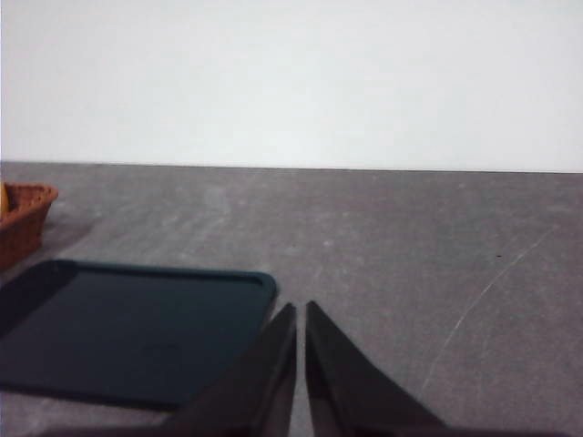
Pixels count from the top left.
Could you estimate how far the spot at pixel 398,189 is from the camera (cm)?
roughly 62.7 cm
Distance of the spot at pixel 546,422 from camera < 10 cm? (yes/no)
no
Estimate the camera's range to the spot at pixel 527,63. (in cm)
roughly 61.4 cm
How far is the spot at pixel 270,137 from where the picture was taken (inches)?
roughly 28.4 in
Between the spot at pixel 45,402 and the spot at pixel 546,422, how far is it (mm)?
roughly 332 mm
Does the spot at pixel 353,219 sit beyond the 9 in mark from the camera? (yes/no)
yes
